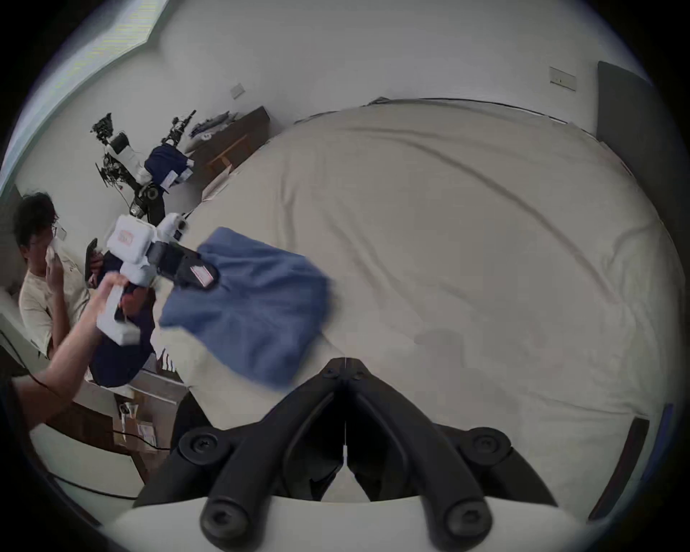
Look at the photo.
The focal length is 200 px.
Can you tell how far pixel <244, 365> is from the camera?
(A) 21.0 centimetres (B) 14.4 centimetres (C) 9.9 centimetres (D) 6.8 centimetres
(A)
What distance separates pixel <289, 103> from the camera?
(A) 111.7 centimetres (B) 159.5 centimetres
(A)
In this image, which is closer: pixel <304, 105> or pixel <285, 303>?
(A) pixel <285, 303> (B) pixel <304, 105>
(A)
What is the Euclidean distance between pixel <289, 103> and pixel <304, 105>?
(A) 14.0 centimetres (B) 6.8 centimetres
(A)
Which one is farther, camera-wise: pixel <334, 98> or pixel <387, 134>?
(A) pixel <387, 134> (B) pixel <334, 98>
(B)
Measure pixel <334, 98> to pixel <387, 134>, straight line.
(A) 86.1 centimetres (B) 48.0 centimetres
(A)
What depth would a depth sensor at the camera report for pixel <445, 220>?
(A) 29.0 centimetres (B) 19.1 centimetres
(A)
